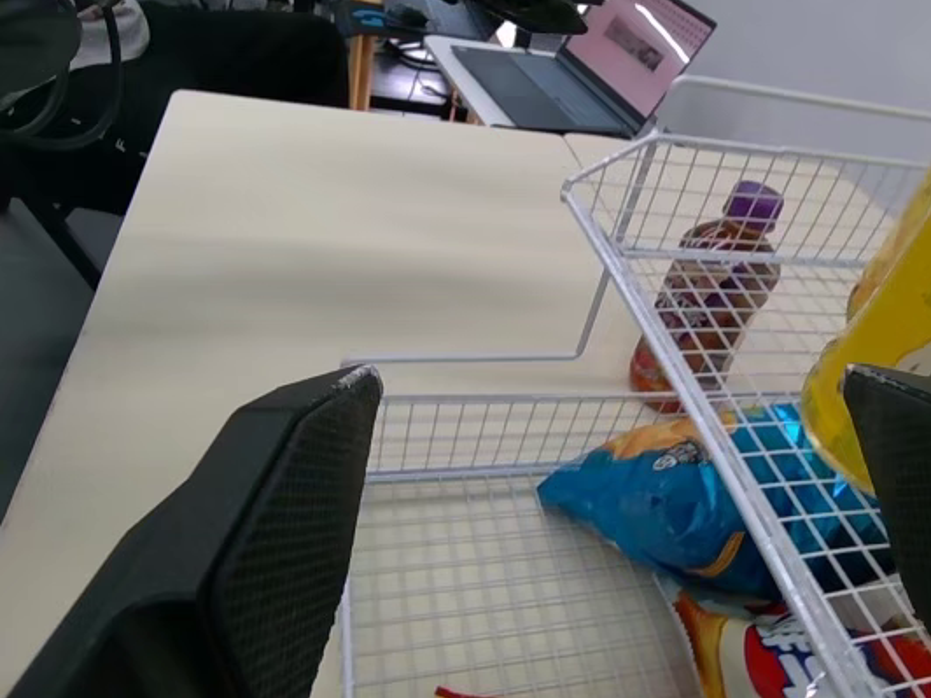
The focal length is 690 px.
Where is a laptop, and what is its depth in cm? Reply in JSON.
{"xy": [608, 76], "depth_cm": 120.3}
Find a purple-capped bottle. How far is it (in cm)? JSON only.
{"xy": [709, 301], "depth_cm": 38.1}
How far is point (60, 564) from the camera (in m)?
0.28
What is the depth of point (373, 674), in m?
0.27
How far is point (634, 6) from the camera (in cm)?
119.4
